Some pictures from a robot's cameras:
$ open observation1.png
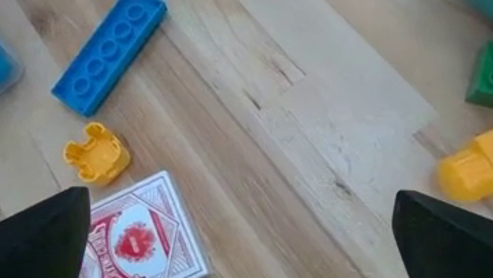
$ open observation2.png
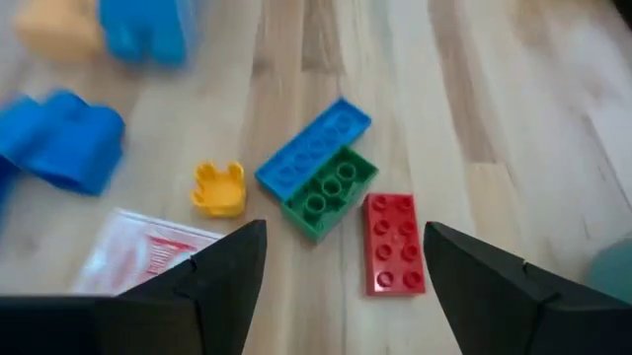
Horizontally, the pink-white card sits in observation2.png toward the left.
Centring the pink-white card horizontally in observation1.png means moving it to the right.
